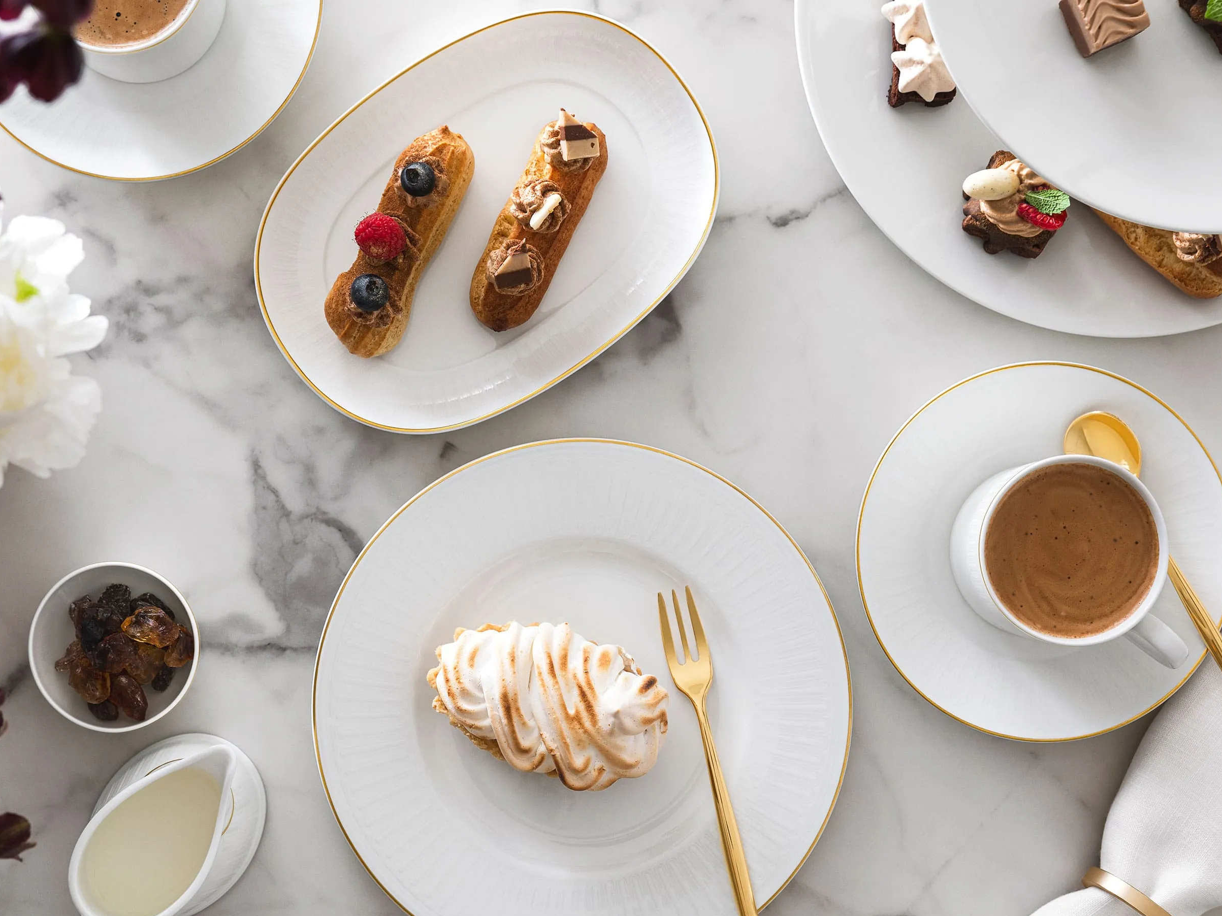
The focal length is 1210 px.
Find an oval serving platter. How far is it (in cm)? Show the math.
Location: (500, 139)
Edges: (290, 363), (683, 84)
Apparent size = √((683 − 290)² + (363 − 84)²) = 482 px
Real size ≈ 20.0 cm
Distance = focal length × real size ÷ apparent size = 1210 × 20.0 ÷ 482 = 50.2 cm
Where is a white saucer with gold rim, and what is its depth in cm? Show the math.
Location: (936, 601)
Edges: (991, 732), (1064, 363)
Apparent size = √((1064 − 991)² + (732 − 363)²) = 376 px
Real size ≈ 15.3 cm
Distance = focal length × real size ÷ apparent size = 1210 × 15.3 ÷ 376 = 49.2 cm
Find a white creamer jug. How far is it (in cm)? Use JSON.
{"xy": [157, 847], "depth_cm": 47.5}
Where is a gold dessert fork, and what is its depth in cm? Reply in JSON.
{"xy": [696, 692], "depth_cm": 49.7}
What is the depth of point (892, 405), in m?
0.517
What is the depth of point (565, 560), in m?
0.508
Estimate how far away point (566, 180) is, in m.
0.493
